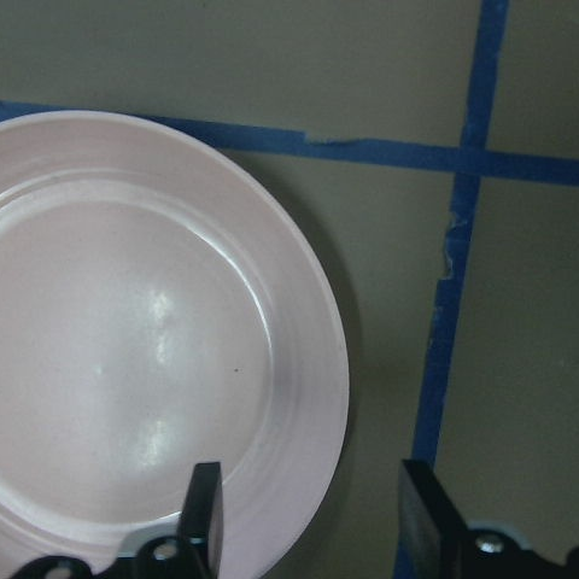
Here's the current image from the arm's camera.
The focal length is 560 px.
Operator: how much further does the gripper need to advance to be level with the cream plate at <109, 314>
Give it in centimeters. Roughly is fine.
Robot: 8
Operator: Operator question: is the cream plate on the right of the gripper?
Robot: No.
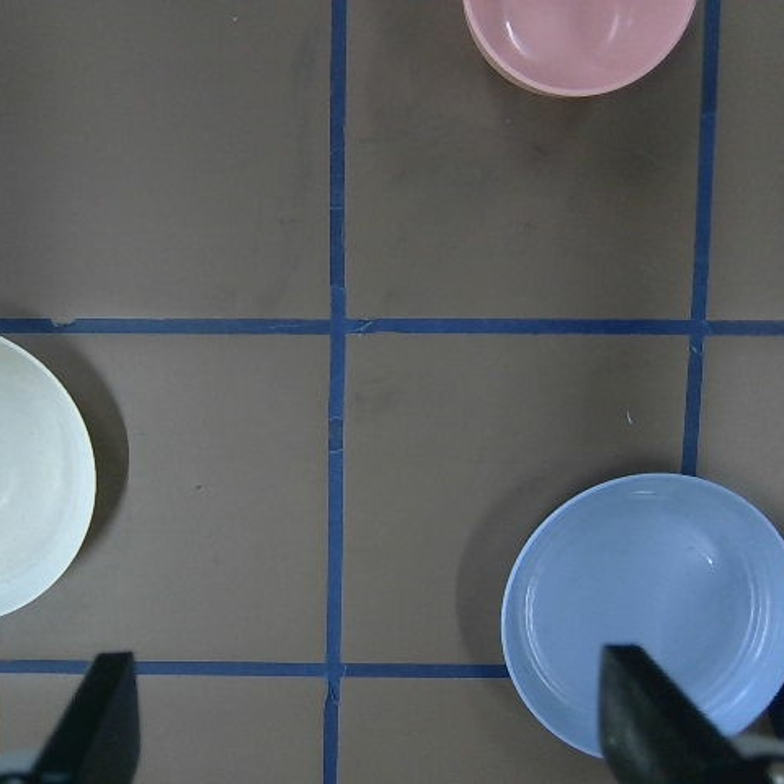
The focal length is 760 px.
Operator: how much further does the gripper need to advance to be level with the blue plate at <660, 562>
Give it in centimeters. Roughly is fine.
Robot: 35
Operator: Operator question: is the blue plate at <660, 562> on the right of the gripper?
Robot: Yes.
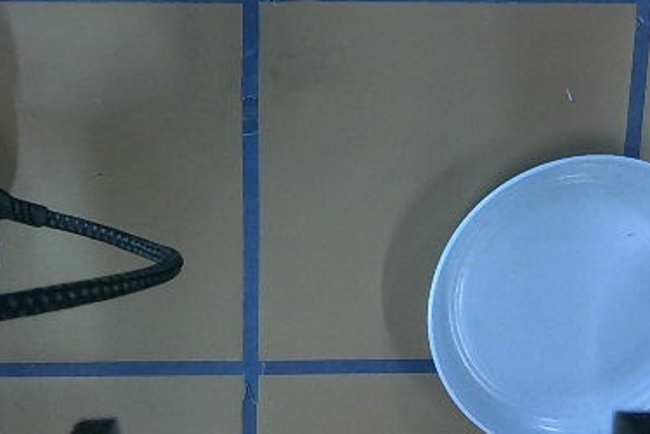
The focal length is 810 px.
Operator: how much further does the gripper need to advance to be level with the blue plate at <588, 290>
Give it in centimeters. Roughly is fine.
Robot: 35
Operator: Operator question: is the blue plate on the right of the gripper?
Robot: Yes.
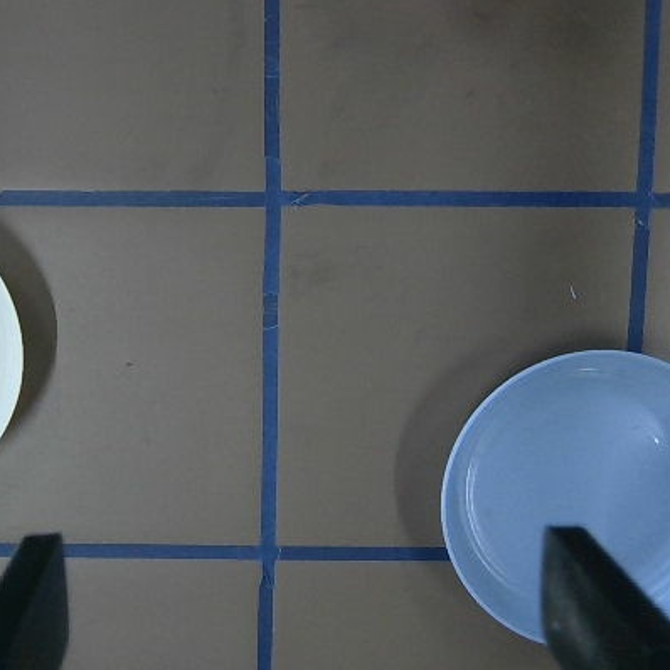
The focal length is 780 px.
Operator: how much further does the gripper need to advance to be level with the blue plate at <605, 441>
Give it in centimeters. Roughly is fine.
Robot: 35
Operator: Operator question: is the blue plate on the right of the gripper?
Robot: Yes.
